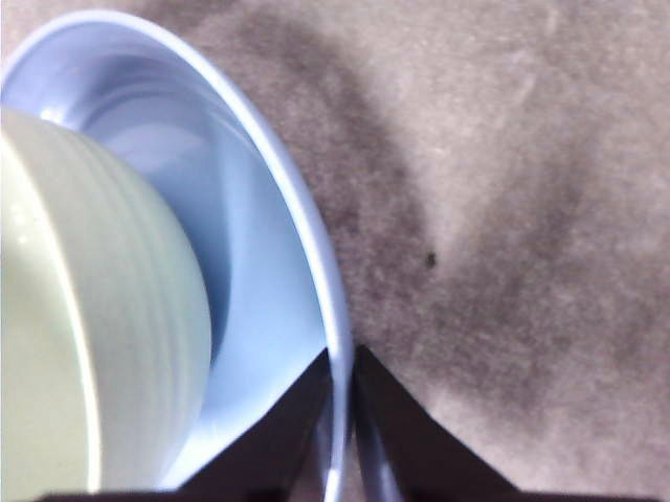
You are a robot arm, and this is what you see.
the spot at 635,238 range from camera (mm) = 93
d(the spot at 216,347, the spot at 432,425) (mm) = 102
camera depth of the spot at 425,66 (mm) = 113
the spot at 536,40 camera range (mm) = 99
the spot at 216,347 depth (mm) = 165
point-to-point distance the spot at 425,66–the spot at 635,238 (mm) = 60
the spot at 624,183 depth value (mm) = 93
